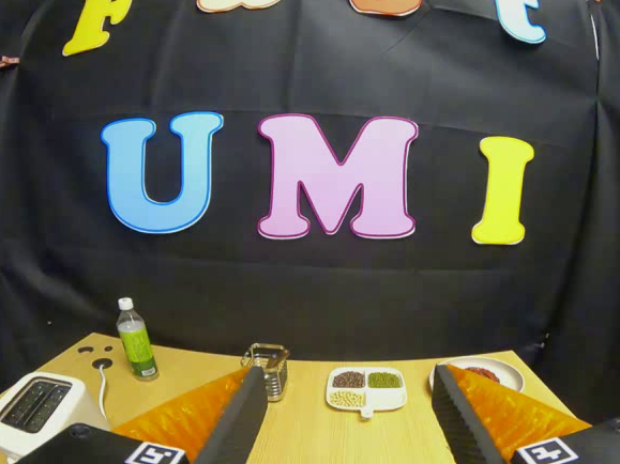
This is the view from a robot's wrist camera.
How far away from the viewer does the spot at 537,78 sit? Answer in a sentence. From the lens, the spot at 537,78 is about 71.6 cm away.
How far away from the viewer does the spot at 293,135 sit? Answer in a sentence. From the lens, the spot at 293,135 is about 75.4 cm away.
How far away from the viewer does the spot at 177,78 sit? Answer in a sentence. From the lens, the spot at 177,78 is about 75.5 cm away.
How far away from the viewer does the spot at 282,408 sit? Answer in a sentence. From the lens, the spot at 282,408 is about 59.2 cm away.
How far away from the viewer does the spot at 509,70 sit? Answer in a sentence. From the lens, the spot at 509,70 is about 71.6 cm away.
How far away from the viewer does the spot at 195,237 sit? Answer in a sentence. From the lens, the spot at 195,237 is about 80.8 cm away.
